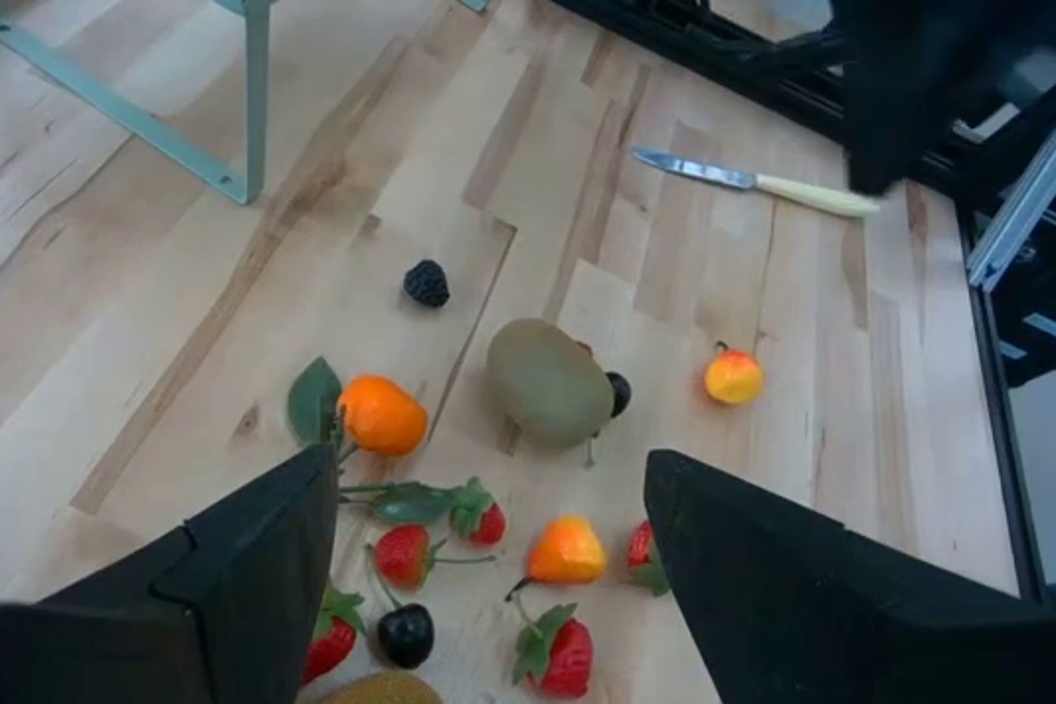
- Is the fuzzy brown kiwi less than 3 centimeters in width? (Y/N)
- N
- If the fuzzy brown kiwi stays put, which way does the round orange at 382,414 go to reach it, right or left?
- right
- Determine whether the bumpy black berry is down or up from the round orange at 382,414 in the image.
- up
- How far should the bumpy black berry at 426,281 move left/right, up/down and forward/back, in the camera's frame, to reach where the fuzzy brown kiwi at 548,382 is? [centimetres]
- right 6.1 centimeters, then down 5.5 centimeters, then back 4.2 centimeters
